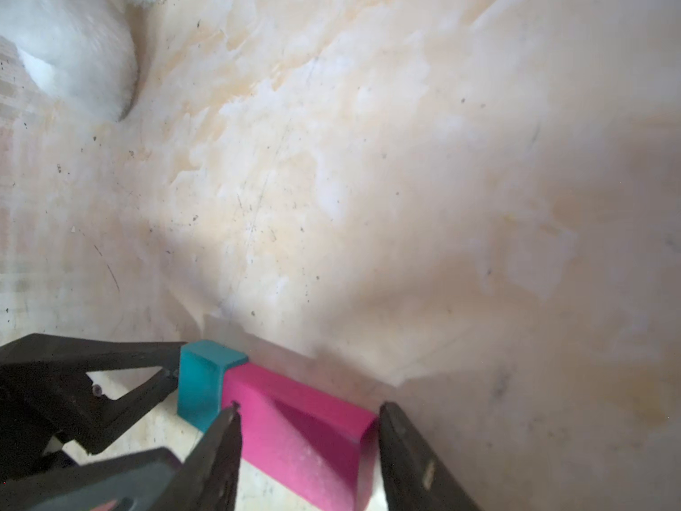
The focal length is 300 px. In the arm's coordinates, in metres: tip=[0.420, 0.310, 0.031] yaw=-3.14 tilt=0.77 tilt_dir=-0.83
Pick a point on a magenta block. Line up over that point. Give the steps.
Magenta block: pixel (292, 427)
Where the gripper would land: (310, 429)
Error right in the picture ≈ -0.007 m
Error up in the picture ≈ -0.002 m
Picture right, in the arm's axes = (cos(yaw), sin(yaw)) = (cos(-3.14), sin(-3.14)) = (-1.000, -0.002)
Picture up, in the arm's axes = (-sin(yaw), cos(yaw)) = (0.002, -1.000)
Move = error right × picture right + error up × picture up = -0.007 × (-1.000, -0.002) + (-0.002) × (0.002, -1.000) = (0.007, 0.002) m
Goal = tip + move = (0.420, 0.310) + (0.007, 0.002) = (0.427, 0.312) m
Distance to move = √(0.007² + 0.002²) = 0.007 m
Lined up to begin with (within 0.02 m)? 0.007 < 0.02, so yes
